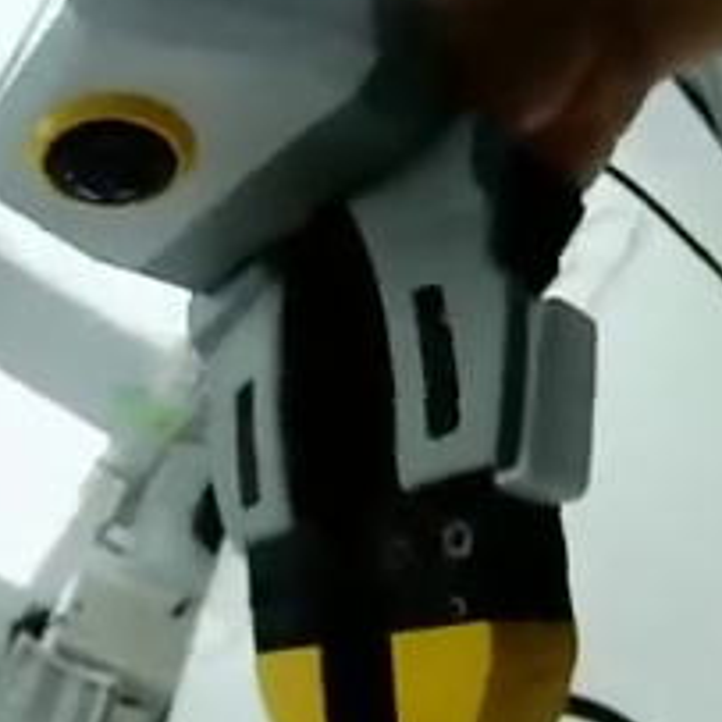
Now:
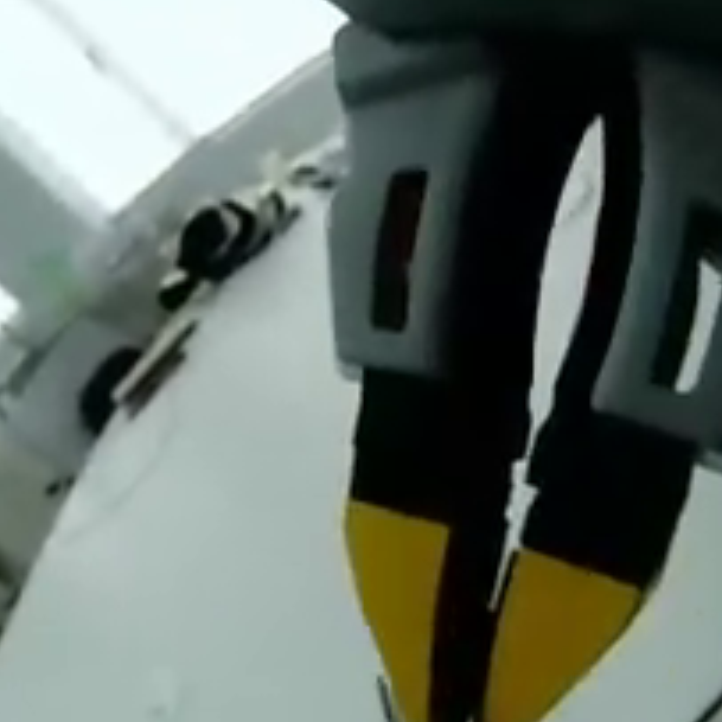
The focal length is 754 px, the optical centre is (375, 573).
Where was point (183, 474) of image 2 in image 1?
hidden
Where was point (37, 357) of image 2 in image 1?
[139, 487]
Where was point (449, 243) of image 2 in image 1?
moved
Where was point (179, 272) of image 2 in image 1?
hidden
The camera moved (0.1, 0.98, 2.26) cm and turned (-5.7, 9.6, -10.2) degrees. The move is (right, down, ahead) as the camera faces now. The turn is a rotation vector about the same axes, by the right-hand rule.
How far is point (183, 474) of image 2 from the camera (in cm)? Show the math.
In image 1: hidden, so can't triangulate
Depth by eye ≈ 99.7 cm
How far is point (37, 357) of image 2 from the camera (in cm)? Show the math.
In image 1: (139, 487)
Lens distortion: too large to triangulate
Depth by eye ≈ 281.8 cm
